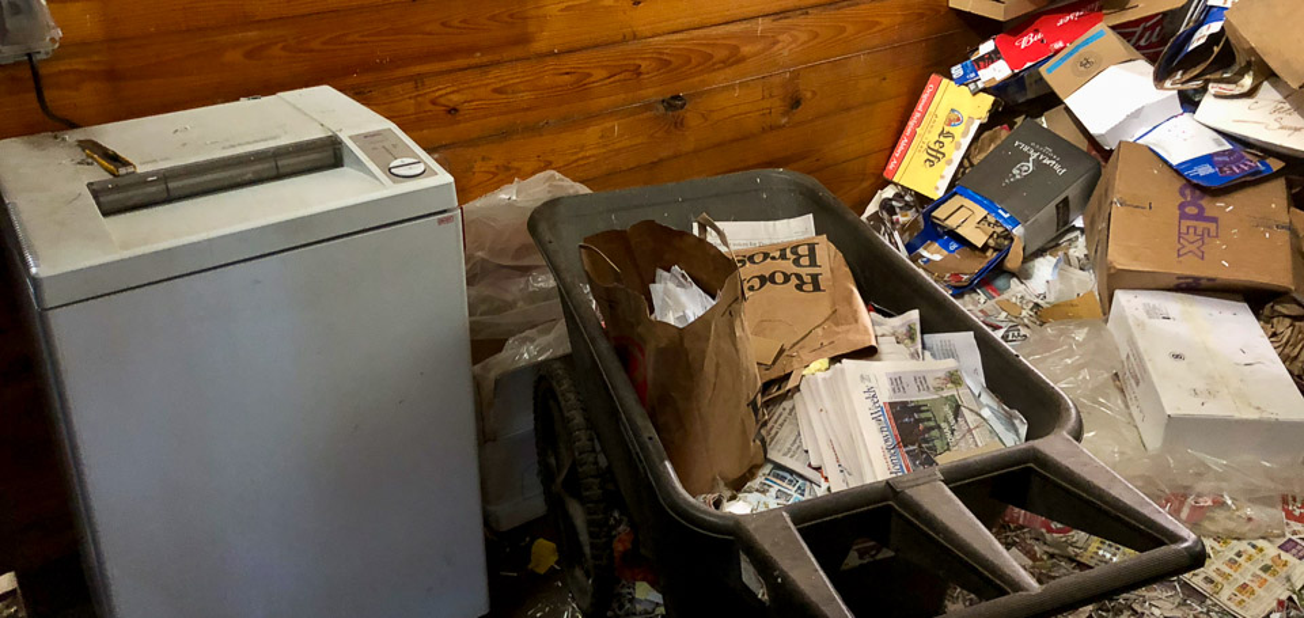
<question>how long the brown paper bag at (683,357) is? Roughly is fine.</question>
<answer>About 0.4 m.</answer>
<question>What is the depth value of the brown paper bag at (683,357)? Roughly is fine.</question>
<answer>About 1.6 m.</answer>
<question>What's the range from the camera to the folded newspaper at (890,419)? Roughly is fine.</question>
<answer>About 1.8 m.</answer>
